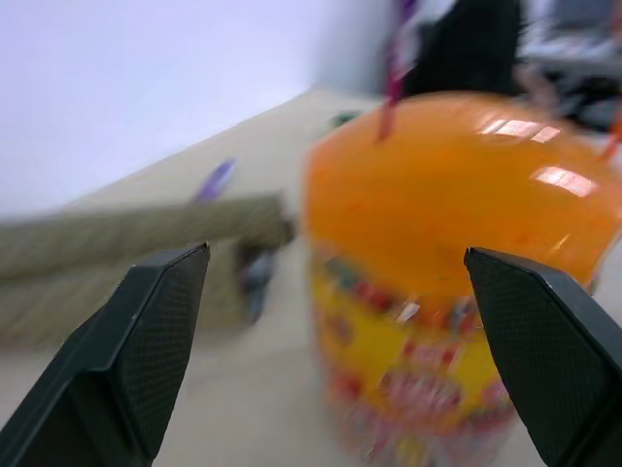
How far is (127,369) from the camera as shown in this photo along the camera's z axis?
2.37 inches

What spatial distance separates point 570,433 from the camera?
0.209ft

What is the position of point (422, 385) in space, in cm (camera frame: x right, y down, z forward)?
(4.7, 6.3, 15.9)

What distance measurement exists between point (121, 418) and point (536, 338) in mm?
75

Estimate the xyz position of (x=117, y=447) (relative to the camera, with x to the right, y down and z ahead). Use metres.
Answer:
(-0.031, 0.035, 0.061)

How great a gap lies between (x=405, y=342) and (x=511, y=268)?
0.239ft

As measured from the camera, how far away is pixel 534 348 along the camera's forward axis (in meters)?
0.073

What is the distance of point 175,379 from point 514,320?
0.236 ft

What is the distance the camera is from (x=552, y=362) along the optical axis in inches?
2.67

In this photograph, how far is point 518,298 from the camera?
0.259 feet

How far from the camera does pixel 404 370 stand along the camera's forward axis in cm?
15.7

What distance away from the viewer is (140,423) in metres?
0.064

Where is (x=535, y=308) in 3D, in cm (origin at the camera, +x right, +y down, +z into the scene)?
(4.3, 1.4, 7.3)

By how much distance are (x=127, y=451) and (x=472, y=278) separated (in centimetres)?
8.8

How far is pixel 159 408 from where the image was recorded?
0.071 m

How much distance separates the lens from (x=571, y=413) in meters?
0.064

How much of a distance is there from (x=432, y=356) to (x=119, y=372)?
11.9 centimetres

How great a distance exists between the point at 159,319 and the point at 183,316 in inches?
0.51
